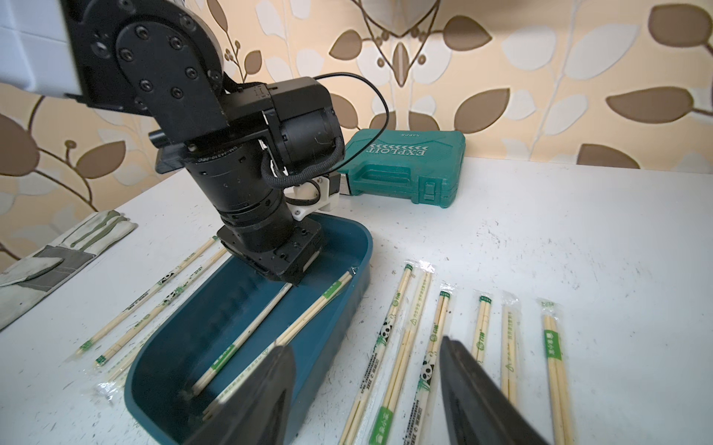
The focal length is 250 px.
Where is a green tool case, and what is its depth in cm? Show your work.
Pixel: (409, 164)
Edge pixels: (356, 156), (460, 170)
Size in pixels = sqrt((460 - 356)^2 + (170 - 156)^2) = 105 px
Physical size ≈ 19.2 cm
Depth = focal length * physical size / size in pixels = 250 * 19.2 / 105 = 45.7 cm
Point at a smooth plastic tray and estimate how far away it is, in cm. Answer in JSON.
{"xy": [226, 303], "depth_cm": 31.5}
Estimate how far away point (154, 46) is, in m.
0.140
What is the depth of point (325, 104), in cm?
20.7
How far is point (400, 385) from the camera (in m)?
0.240
